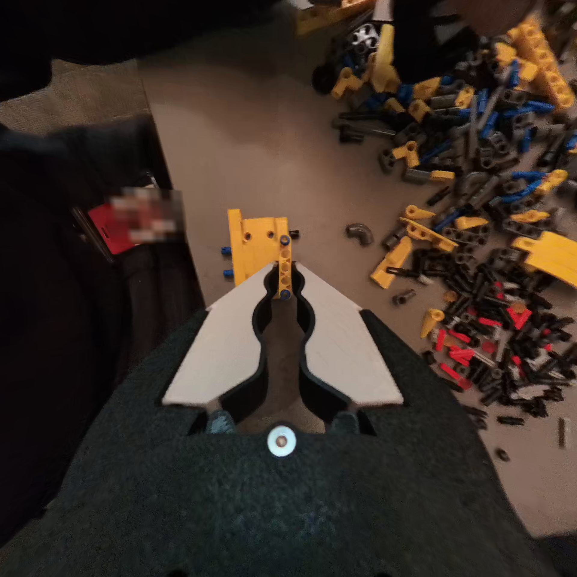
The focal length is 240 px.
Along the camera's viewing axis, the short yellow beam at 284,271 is 15.0 cm out.
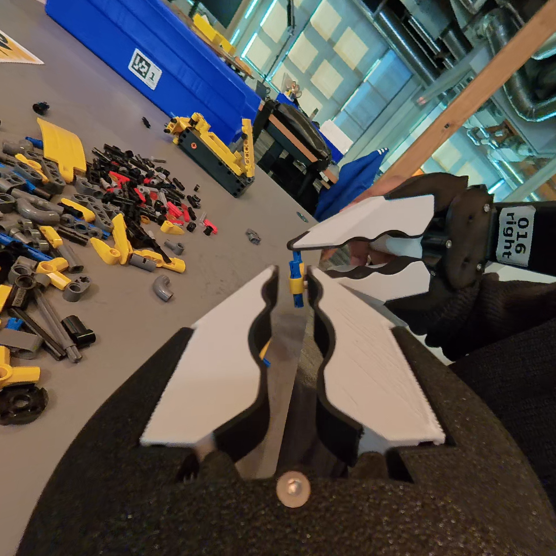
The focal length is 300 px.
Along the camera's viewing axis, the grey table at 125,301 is 18.6 cm out.
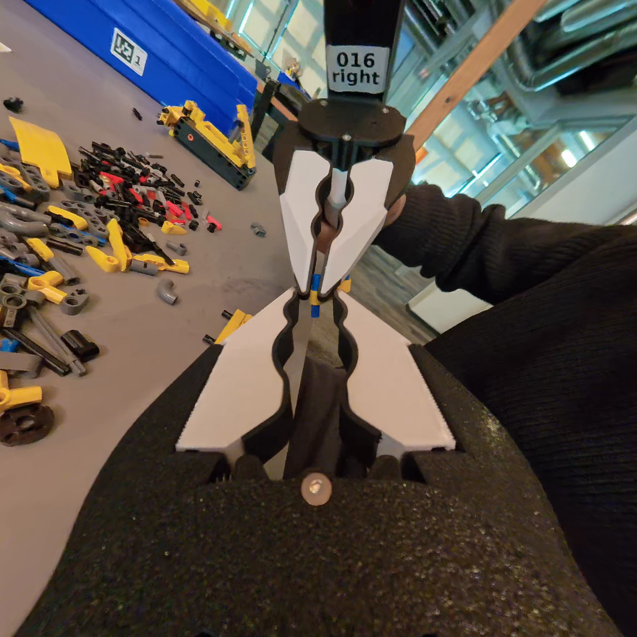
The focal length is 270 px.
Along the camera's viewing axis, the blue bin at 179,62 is 37.4 cm out.
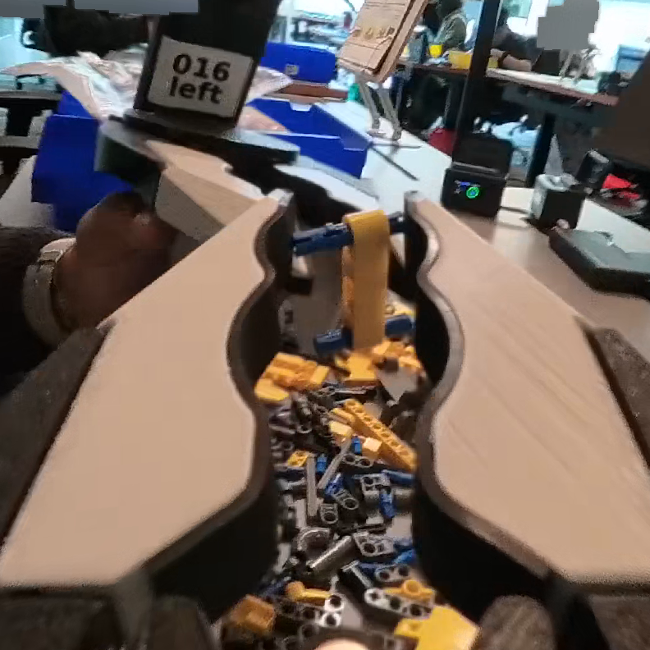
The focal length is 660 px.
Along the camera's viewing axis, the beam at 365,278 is 15.5 cm out.
